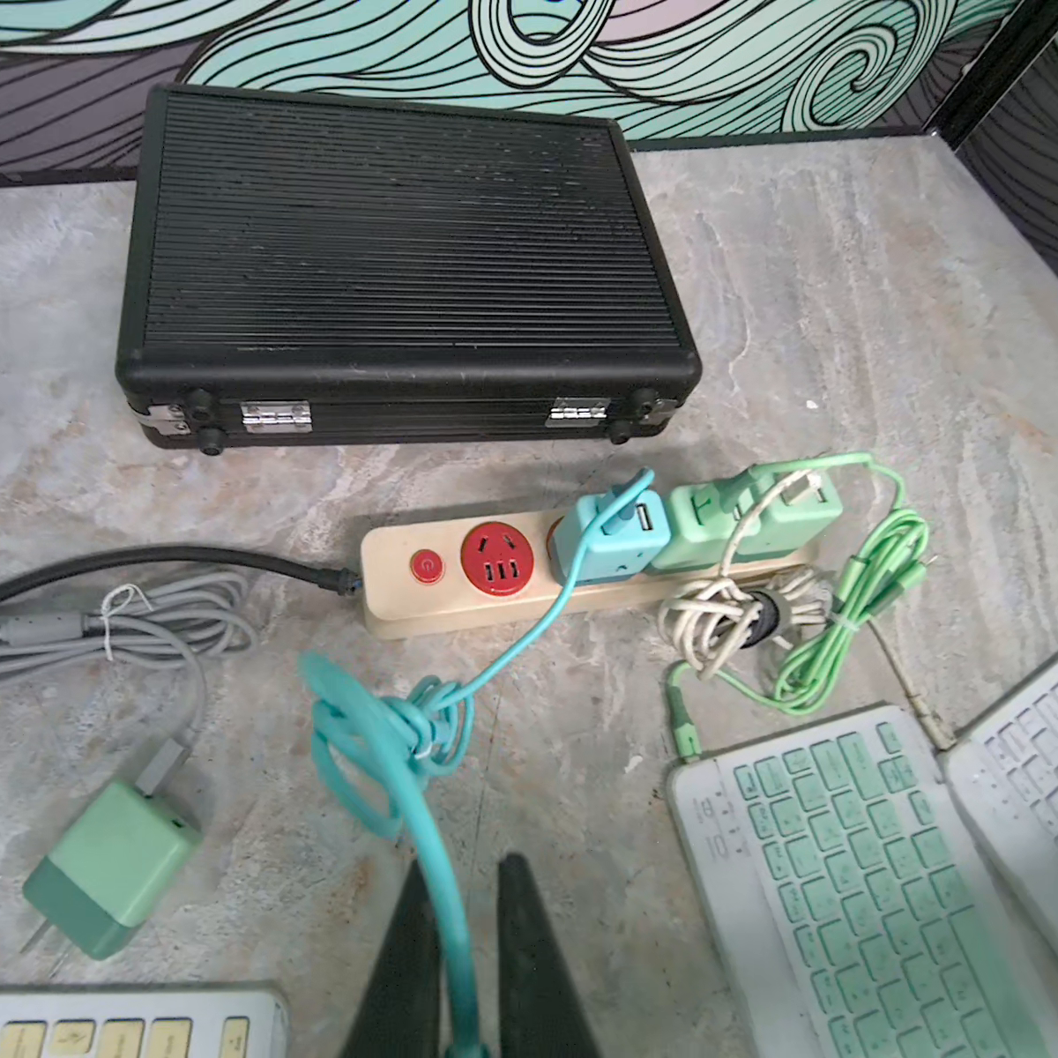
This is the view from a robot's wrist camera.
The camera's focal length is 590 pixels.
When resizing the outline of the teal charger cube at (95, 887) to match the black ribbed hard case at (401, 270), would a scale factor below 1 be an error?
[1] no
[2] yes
2
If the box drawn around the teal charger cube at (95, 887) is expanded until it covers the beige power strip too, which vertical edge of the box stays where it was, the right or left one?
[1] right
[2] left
2
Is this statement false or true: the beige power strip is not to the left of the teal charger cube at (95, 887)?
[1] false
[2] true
2
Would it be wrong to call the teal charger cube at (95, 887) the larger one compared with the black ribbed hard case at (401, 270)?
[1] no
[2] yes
2
